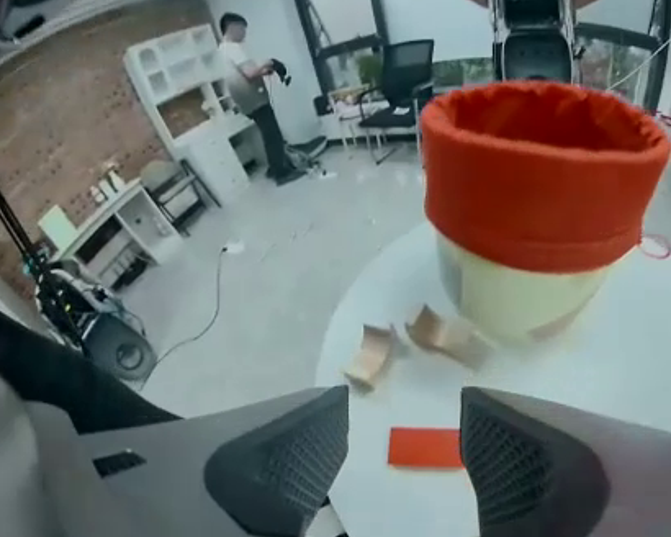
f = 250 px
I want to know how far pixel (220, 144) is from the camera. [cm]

233.4 cm

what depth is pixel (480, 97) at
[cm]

16.3 cm

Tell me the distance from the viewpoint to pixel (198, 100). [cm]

241.8 cm

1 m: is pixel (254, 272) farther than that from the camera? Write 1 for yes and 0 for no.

1

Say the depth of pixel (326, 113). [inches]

101.2 in

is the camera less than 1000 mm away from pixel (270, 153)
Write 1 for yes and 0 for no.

0

